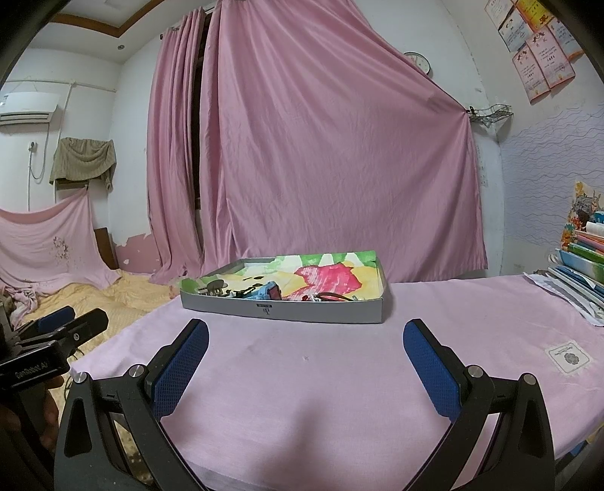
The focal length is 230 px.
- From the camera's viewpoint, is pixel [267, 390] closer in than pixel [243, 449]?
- no
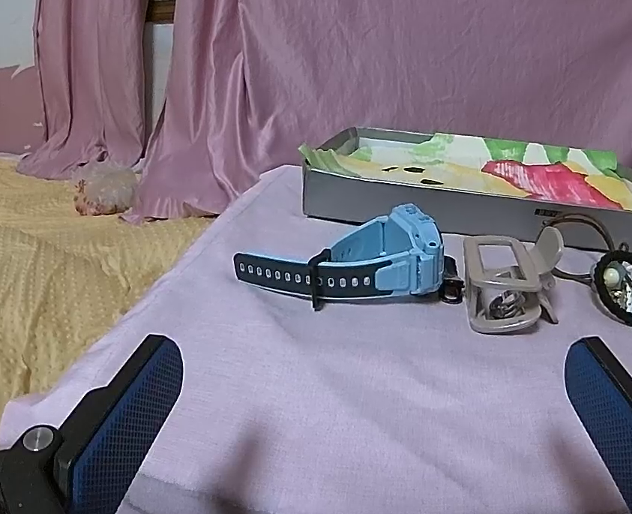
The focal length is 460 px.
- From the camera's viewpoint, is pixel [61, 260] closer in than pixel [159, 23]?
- yes
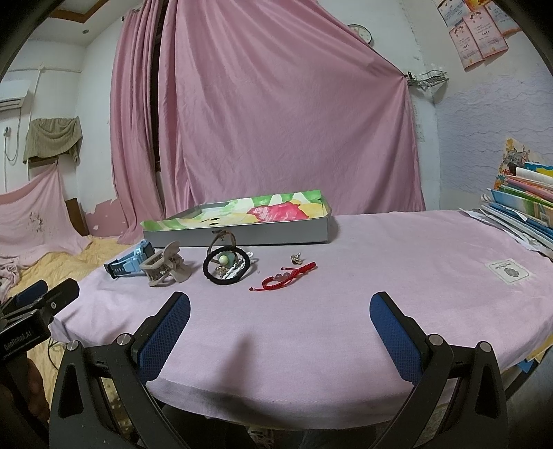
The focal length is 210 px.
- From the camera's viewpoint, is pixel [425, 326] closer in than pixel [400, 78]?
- yes
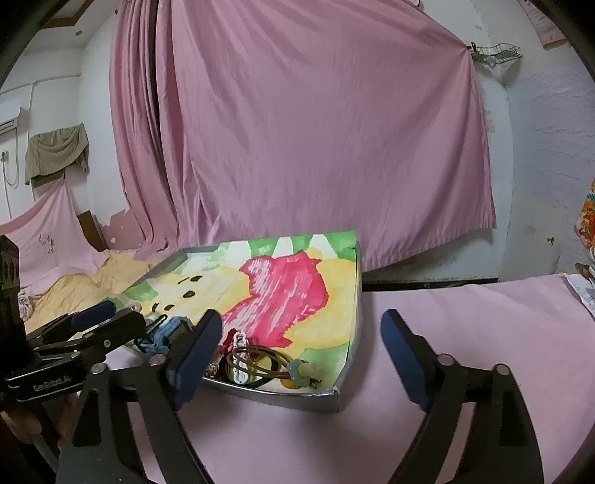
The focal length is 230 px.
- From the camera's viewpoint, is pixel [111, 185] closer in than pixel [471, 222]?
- no
